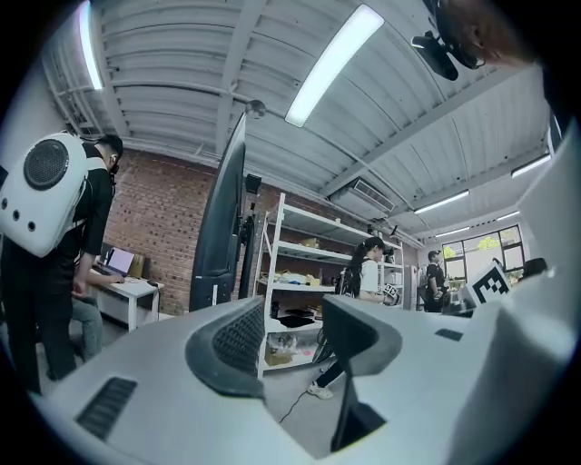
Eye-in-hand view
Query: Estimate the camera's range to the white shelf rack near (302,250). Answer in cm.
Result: 144.8 cm
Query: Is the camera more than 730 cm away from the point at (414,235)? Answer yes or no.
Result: no
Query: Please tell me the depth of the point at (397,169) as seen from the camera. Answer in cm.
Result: 184.6 cm
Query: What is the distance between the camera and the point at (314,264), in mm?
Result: 2171 mm
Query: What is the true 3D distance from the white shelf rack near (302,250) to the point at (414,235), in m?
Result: 4.572 m
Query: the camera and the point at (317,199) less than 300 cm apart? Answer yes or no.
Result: yes
